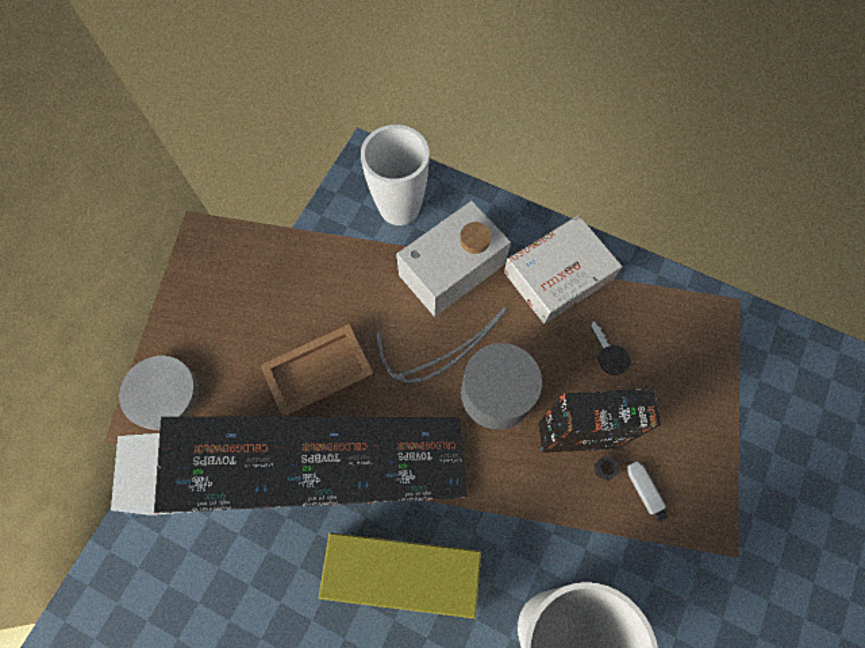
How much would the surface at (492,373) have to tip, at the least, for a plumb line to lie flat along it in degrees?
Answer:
90
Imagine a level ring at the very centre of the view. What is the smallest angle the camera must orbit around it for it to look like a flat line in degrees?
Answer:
70
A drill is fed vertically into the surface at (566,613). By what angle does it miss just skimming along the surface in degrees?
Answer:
90
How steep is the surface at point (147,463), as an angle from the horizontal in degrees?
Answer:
0
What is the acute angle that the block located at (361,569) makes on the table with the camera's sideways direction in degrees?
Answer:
7
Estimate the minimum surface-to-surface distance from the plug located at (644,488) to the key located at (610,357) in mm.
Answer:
70
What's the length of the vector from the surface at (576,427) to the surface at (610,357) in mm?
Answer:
133
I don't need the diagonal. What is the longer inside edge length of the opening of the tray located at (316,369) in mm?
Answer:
65
